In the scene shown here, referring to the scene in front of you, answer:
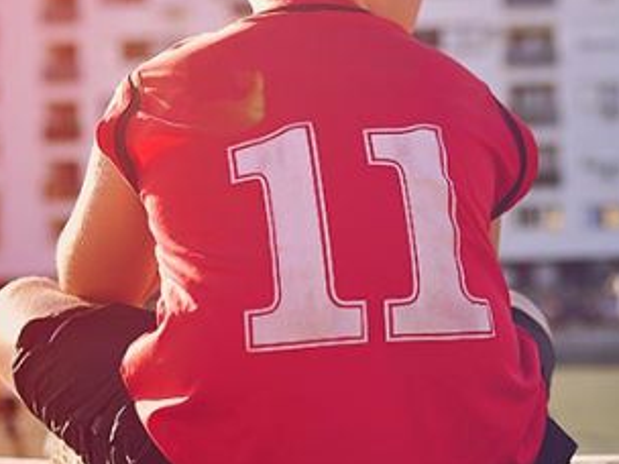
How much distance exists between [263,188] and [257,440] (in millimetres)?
359

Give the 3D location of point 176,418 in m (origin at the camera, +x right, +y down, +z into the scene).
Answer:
(-0.19, 0.27, 2.63)

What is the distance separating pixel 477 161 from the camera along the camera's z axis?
8.75 feet

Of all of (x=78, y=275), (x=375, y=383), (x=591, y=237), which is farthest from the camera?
(x=591, y=237)

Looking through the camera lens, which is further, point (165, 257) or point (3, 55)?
point (3, 55)

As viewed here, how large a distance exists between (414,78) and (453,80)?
8 cm

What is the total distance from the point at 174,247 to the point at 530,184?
0.58 meters

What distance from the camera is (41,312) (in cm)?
294

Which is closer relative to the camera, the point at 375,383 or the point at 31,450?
the point at 375,383

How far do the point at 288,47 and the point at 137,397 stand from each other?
1.88 feet

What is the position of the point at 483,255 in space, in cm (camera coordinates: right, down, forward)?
(26, 4, 265)

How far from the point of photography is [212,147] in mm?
2604

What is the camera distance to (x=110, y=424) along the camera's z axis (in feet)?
9.08

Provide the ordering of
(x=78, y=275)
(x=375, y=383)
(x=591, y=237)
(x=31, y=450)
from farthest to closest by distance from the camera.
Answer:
1. (x=591, y=237)
2. (x=31, y=450)
3. (x=78, y=275)
4. (x=375, y=383)

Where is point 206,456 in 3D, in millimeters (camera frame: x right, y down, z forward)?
(-148, 324, 2610)

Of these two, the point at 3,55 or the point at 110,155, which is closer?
the point at 110,155

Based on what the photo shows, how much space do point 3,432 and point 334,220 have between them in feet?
77.0

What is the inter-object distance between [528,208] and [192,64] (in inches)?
2379

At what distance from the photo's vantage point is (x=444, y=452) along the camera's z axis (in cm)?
258

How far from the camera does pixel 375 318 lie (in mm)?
2500

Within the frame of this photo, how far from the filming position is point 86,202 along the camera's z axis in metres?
2.91

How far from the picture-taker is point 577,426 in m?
22.2

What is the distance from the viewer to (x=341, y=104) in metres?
2.58
